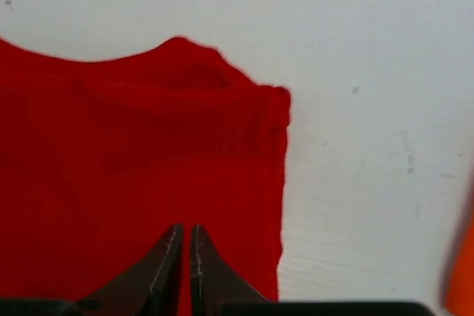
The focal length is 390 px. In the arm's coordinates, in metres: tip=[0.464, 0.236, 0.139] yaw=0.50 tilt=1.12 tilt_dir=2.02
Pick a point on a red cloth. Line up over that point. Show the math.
Red cloth: at (36, 171)
Where the gripper would land: (176, 255)
Gap right in the image ≈ -0.091 m
Gap up in the image ≈ 0.051 m
Image right, in the arm's axes = (cos(yaw), sin(yaw)) = (cos(0.50), sin(0.50)) = (0.878, 0.479)
Image up, in the arm's axes = (-sin(yaw), cos(yaw)) = (-0.479, 0.878)
Move = gap right × image right + gap up × image up = -0.091 × (0.878, 0.479) + 0.051 × (-0.479, 0.878) = (-0.104, 0.001) m
New position = tip + move = (0.464, 0.236) + (-0.104, 0.001) = (0.360, 0.237) m
Distance to move = √((-0.104)² + 0.001²) = 0.104 m
Lined up already (within 0.02 m)? 0.104 ≥ 0.02, so no
